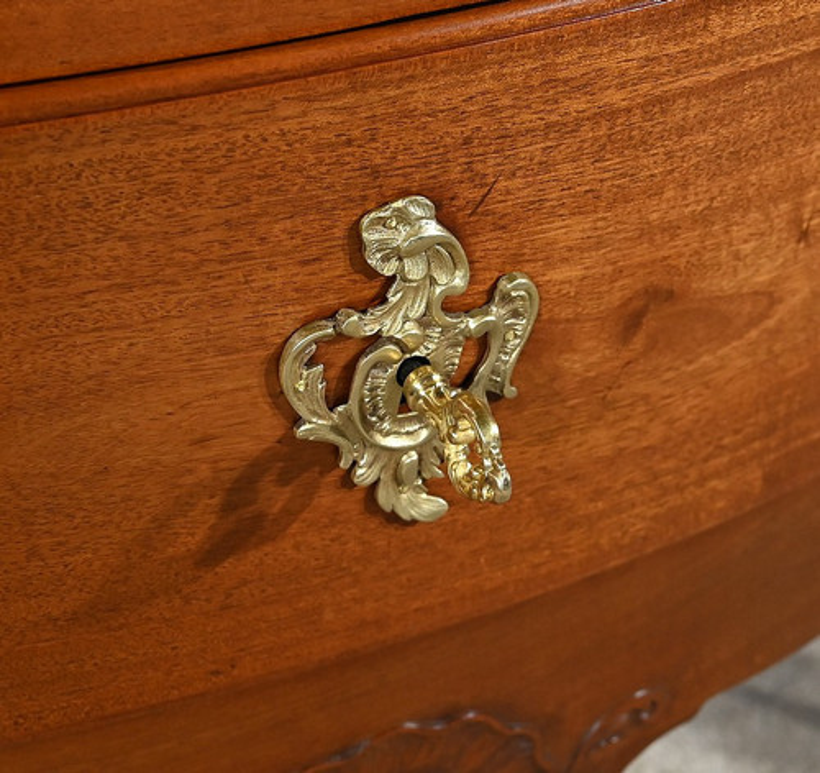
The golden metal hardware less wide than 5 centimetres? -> nope
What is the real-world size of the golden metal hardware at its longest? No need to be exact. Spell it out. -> nine centimetres
